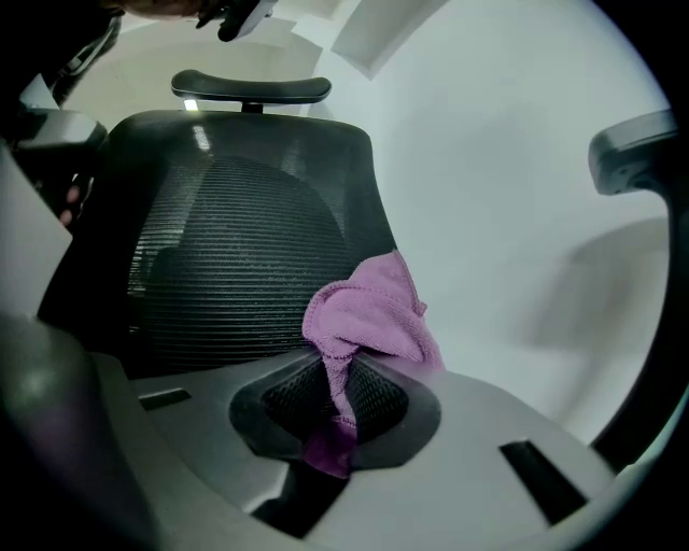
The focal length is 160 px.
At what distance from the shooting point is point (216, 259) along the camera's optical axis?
10.5 cm

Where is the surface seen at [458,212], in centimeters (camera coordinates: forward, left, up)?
(19.6, -17.2, 8.1)

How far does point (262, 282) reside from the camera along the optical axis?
4.40 inches

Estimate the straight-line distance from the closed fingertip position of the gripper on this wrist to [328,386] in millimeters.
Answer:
29

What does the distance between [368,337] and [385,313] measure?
18 mm

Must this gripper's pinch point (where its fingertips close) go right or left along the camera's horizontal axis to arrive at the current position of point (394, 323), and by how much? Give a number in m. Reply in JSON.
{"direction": "right", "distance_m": 0.040}

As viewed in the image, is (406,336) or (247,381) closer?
(247,381)

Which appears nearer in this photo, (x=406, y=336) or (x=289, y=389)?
(x=289, y=389)

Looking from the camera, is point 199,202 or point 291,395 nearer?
point 291,395

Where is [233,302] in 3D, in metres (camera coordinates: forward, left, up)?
(0.100, 0.073, -0.024)

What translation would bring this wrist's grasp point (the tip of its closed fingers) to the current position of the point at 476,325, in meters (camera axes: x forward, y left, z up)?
(0.050, -0.175, -0.016)

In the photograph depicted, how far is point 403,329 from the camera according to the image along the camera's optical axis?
0.292ft

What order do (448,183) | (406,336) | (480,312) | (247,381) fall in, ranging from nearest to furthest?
(247,381) → (406,336) → (480,312) → (448,183)

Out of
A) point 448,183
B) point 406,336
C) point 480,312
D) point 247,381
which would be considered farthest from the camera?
point 448,183

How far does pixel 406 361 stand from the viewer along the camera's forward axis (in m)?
0.08

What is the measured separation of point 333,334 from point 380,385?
38mm

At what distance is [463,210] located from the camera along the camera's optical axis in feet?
0.62

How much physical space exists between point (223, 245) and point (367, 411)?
149 millimetres

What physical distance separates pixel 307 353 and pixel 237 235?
103mm

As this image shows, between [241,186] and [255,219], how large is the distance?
0.04 metres

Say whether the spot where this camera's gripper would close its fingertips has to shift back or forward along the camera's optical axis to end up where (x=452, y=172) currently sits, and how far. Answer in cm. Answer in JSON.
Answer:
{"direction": "forward", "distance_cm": 9.4}

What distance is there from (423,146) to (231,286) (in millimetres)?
368

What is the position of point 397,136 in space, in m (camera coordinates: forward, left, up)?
(0.301, -0.137, 0.306)

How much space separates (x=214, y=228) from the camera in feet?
0.36

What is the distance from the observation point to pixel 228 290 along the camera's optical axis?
0.334ft

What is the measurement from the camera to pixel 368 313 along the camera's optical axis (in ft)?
0.31

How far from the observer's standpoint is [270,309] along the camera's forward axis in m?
0.11
